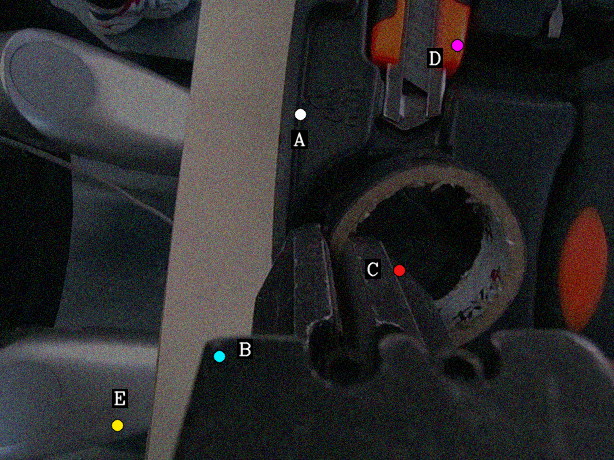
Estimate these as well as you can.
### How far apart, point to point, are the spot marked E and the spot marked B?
296mm

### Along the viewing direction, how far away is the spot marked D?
109mm

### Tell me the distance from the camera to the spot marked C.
77mm

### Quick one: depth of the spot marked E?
279mm

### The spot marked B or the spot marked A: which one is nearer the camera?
The spot marked B

